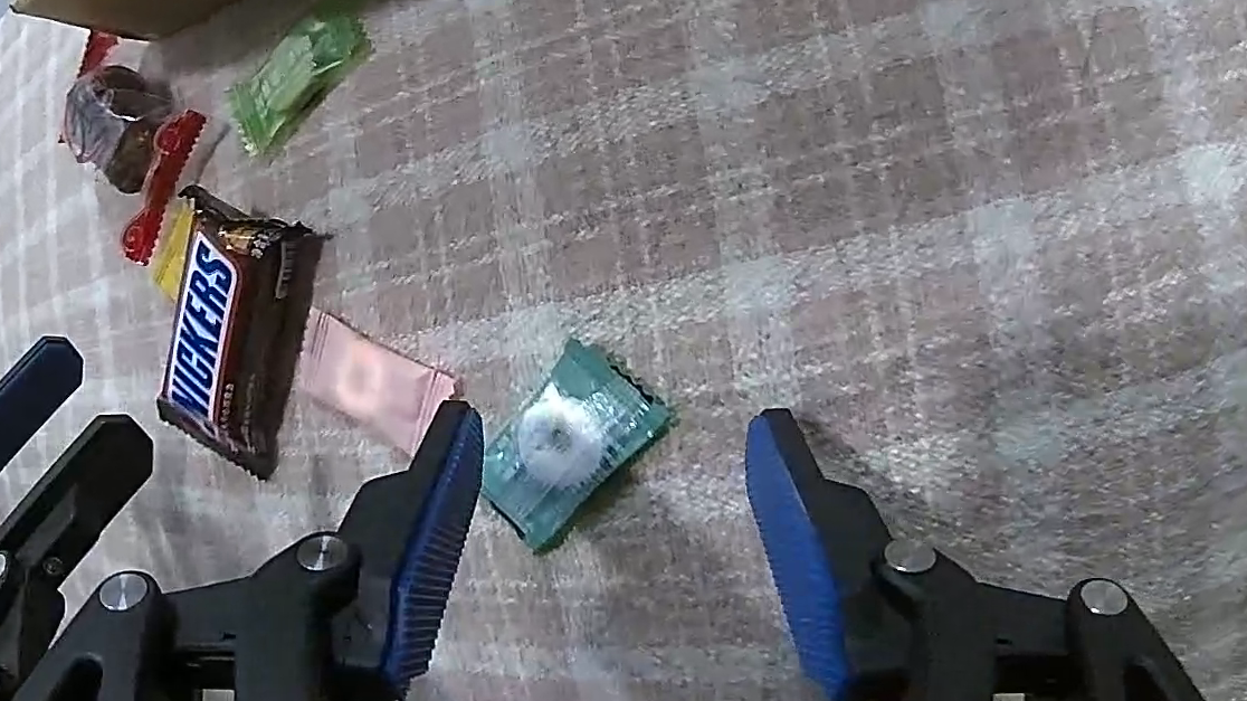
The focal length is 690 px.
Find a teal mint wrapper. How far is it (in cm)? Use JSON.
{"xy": [581, 442], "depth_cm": 13.4}
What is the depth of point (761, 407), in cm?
12.6
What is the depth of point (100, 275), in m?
0.22
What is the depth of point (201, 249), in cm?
15.6
